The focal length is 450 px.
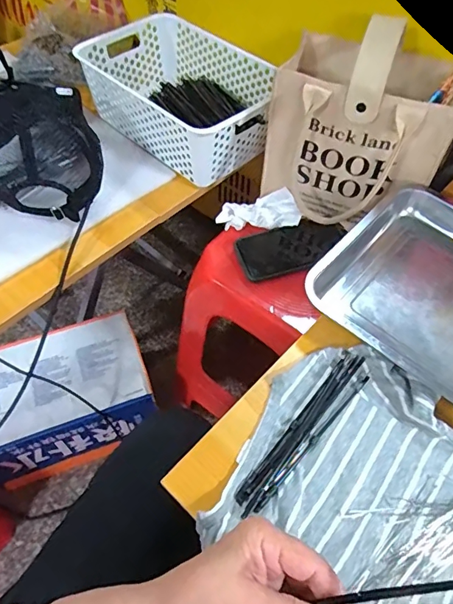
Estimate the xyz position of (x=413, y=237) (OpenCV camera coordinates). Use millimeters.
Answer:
(240, -83, 582)

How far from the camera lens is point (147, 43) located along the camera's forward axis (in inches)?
31.27

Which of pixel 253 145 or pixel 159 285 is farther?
pixel 159 285

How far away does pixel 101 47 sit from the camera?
2.404ft

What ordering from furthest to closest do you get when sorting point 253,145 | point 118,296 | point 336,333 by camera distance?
point 118,296, point 253,145, point 336,333

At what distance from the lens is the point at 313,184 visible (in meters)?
0.656

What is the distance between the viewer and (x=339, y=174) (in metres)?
0.626

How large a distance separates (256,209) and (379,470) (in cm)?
41.5

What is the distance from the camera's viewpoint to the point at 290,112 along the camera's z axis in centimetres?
59.0

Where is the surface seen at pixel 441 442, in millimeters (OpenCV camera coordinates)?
(204, 134, 430)

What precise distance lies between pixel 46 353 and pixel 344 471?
2.096 feet

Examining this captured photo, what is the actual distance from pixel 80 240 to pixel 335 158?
0.365m

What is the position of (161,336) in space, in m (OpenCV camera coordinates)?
(-0.159, 0.084, 1.102)

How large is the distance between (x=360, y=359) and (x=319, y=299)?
8.0 centimetres

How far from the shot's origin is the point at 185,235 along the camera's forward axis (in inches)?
52.26

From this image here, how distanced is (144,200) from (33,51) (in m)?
0.412

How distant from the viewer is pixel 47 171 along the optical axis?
0.682 m

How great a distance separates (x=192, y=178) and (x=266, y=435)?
0.412 m

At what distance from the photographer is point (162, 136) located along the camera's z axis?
670 millimetres

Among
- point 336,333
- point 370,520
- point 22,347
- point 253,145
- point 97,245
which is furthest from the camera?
point 22,347

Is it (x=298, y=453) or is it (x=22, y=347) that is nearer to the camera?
(x=298, y=453)

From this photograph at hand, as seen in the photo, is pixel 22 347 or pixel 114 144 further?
pixel 22 347

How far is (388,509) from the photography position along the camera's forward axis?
1.300 feet
